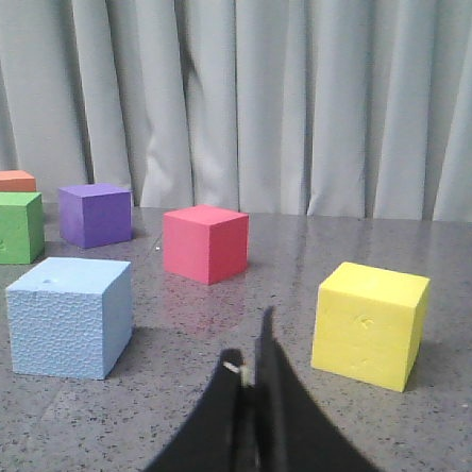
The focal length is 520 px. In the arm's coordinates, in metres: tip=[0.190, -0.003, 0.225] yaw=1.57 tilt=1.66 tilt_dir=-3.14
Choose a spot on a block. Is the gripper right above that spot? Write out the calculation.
Block: pixel (370, 314)
Where the gripper would land: below the image
Error right in the image ≈ 0.074 m
Error up in the image ≈ 0.202 m
Image right, in the arm's axes = (cos(yaw), sin(yaw)) = (cos(1.57), sin(1.57)) = (0.001, 1.000)
Image up, in the arm's axes = (-sin(yaw), cos(yaw)) = (-1.000, 0.001)
Move = error right × image right + error up × image up = 0.074 × (0.001, 1.000) + 0.202 × (-1.000, 0.001) = (-0.202, 0.074) m
New position = tip + move = (0.190, -0.003) + (-0.202, 0.074) = (-0.012, 0.071) m
Distance to move = √((-0.202)² + 0.074²) = 0.215 m
Lined up (within 0.02 m)? 0.215 ≥ 0.02, so no
